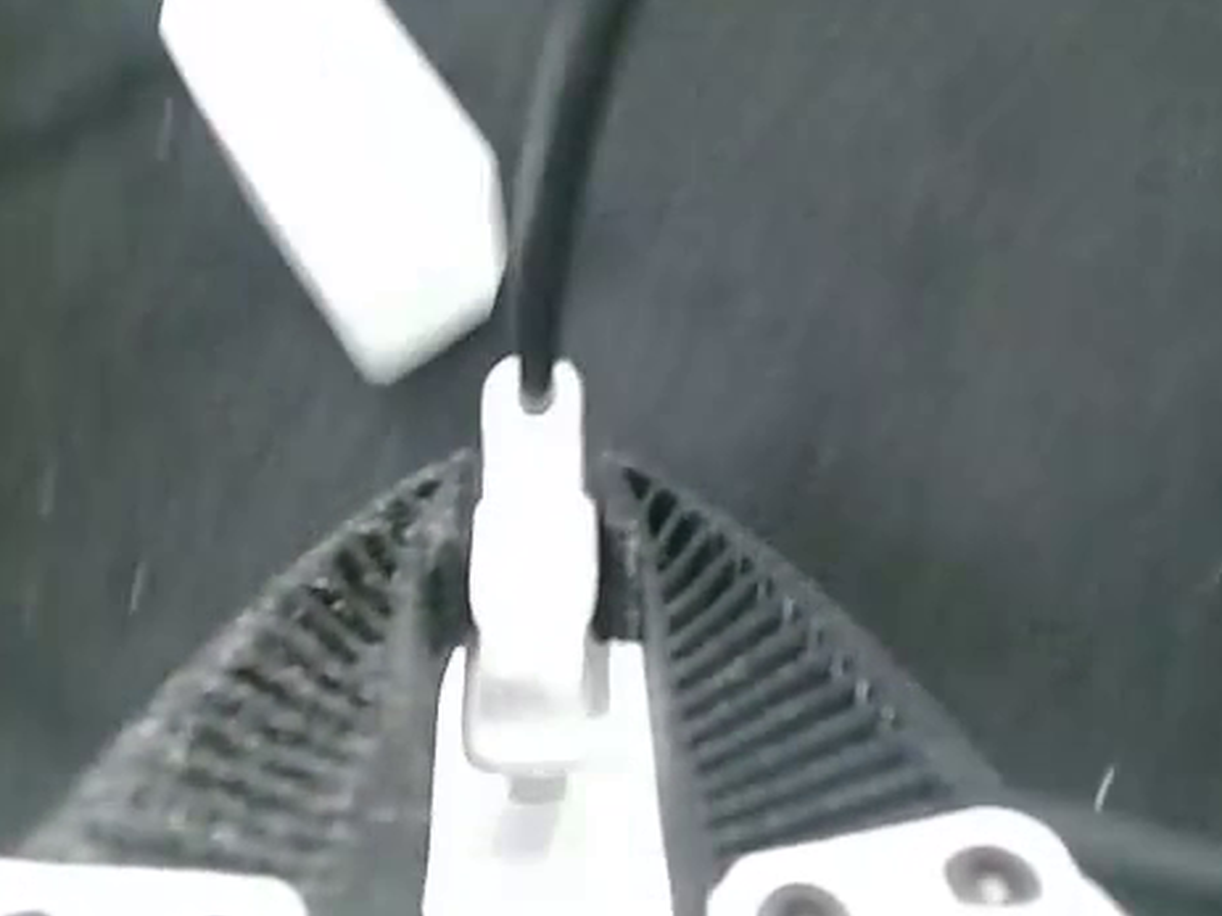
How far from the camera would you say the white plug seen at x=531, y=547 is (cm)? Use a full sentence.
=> The z-distance from the camera to the white plug seen at x=531, y=547 is 11.9 cm.
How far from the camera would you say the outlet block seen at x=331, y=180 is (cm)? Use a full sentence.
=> The z-distance from the camera to the outlet block seen at x=331, y=180 is 14.2 cm.
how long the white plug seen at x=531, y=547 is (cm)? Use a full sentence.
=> Measured along its longest side, the white plug seen at x=531, y=547 is about 3.6 cm.
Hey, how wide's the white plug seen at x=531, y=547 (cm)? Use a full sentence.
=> To fit around the white plug seen at x=531, y=547, the fingers should spread 1.3 cm.
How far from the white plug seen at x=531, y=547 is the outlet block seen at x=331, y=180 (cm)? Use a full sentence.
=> Measured in 3D, the distance from the outlet block seen at x=331, y=180 to the white plug seen at x=531, y=547 is 5.2 cm.
